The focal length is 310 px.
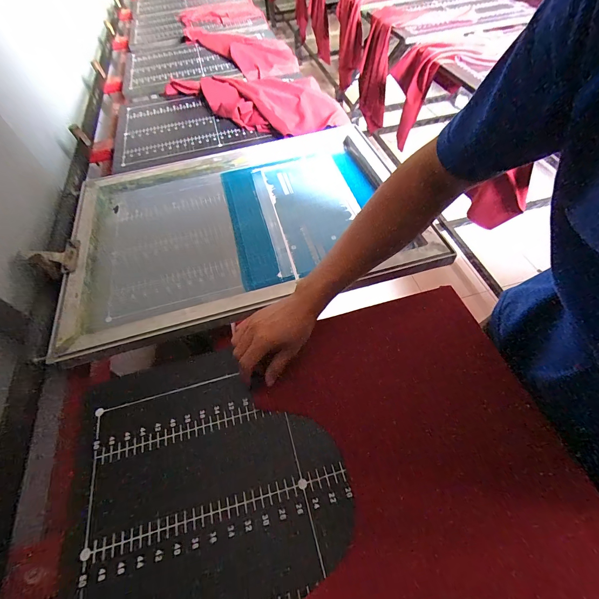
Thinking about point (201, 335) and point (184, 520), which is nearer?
point (184, 520)

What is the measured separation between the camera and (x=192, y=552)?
339mm

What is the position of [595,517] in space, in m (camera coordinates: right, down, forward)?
(0.294, 0.217, 0.306)

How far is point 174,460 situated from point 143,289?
1.003 ft

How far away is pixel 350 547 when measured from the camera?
1.102 feet

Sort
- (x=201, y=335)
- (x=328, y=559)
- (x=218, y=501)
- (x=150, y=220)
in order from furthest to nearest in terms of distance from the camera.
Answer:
1. (x=150, y=220)
2. (x=201, y=335)
3. (x=218, y=501)
4. (x=328, y=559)

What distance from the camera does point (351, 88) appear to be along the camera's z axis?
2215 millimetres

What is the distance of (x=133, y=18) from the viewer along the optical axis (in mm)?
1586

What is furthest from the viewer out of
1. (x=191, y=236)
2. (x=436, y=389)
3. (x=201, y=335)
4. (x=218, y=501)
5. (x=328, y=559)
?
(x=191, y=236)

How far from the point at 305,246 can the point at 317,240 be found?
0.090 ft

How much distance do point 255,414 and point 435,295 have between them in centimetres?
33.4

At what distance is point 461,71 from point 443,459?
1312mm

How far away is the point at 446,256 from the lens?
1.725 feet

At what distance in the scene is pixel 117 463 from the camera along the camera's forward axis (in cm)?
39.2

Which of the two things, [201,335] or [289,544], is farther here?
[201,335]

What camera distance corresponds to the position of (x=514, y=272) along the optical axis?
161.9 centimetres

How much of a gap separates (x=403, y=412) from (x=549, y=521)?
0.171 meters

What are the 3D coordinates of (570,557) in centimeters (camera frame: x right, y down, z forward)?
(26.4, 25.1, 30.0)

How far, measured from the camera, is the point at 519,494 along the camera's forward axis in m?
0.336

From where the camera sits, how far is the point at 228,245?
59.1 cm

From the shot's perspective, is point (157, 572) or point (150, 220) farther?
point (150, 220)

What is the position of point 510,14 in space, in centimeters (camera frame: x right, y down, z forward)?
(91.6, -123.7, 134.1)

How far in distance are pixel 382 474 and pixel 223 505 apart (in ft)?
0.634
